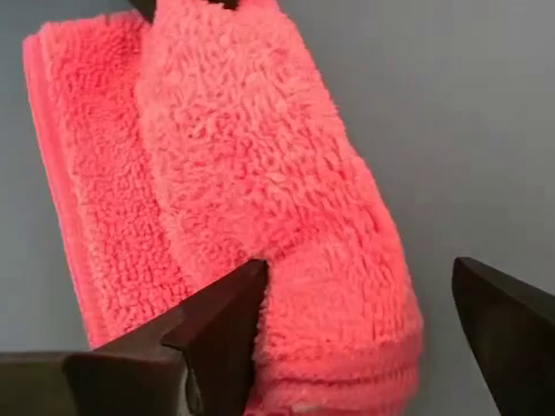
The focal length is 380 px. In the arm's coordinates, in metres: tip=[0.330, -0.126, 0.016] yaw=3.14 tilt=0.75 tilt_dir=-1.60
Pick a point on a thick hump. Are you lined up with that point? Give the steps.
Thick hump: at (265, 173)
Where the gripper would land if lowered straight down: (360, 276)
Error right in the picture ~ -0.027 m
Error up in the picture ~ 0.024 m
Picture right, in the arm's axes = (cos(yaw), sin(yaw)) = (cos(3.14), sin(3.14)) = (-1.000, 0.002)
Picture up, in the arm's axes = (-sin(yaw), cos(yaw)) = (-0.002, -1.000)
Move = error right * picture right + error up * picture up = -0.027 * (-1.000, 0.002) + 0.024 * (-0.002, -1.000) = (0.027, -0.024) m
Goal = tip + move = (0.330, -0.126) + (0.027, -0.024) = (0.357, -0.150) m
Distance to move = sqrt(0.027**2 + (-0.024)**2) = 0.036 m
Lined up (within 0.02 m)? 0.036 >= 0.02, so no
